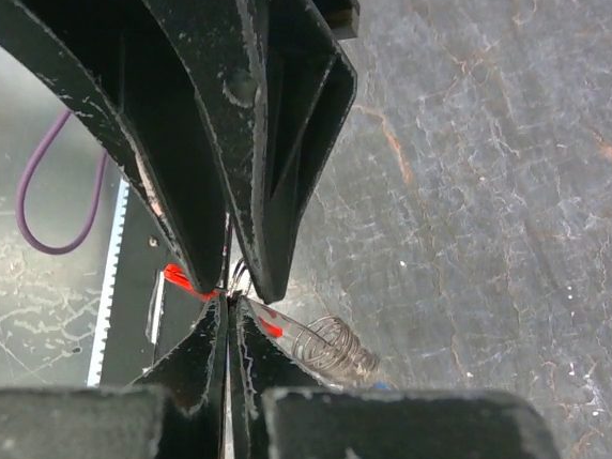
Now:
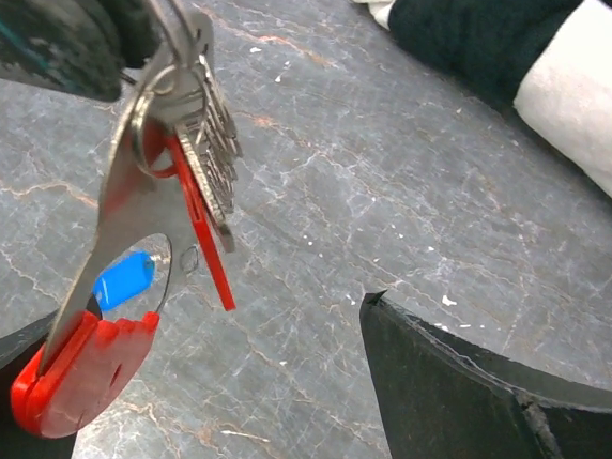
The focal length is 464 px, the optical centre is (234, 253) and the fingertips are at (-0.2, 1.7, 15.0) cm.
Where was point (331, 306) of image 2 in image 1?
[546, 362]
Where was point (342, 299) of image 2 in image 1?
[563, 362]
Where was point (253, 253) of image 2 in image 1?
[507, 271]
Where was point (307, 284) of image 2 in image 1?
[539, 329]
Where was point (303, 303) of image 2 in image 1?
[522, 341]
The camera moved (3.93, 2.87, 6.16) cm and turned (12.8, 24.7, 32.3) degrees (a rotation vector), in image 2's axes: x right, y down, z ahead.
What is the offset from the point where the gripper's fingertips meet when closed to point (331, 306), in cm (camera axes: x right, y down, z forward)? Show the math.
In image 1: (546, 362)
Lens distortion: small, but there's too little parallax to triangulate reliably
Estimated depth ≈ 36.7 cm
Right of the camera = (x − centre x) × depth / focal length = (331 − 234) × 36.7 / 464 = 7.7 cm
Down from the camera = (y − centre y) × depth / focal length = (306 − 253) × 36.7 / 464 = 4.2 cm
Offset = (right, down, depth) − fingertips = (7.7, 4.2, 36.7) − (-0.2, 1.7, 15.0) = (7.9, 2.5, 21.7) cm
Between the fingers? no
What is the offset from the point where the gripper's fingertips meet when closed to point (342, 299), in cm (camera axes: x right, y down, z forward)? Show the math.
In image 1: (563, 362)
Lens distortion: small, but there's too little parallax to triangulate reliably
Estimated depth ≈ 36.9 cm
Right of the camera = (x − centre x) × depth / focal length = (342 − 234) × 36.9 / 464 = 8.6 cm
Down from the camera = (y − centre y) × depth / focal length = (299 − 253) × 36.9 / 464 = 3.7 cm
Offset = (right, down, depth) − fingertips = (8.6, 3.7, 36.9) − (-0.2, 1.7, 15.0) = (8.8, 2.0, 21.9) cm
Between the fingers? no
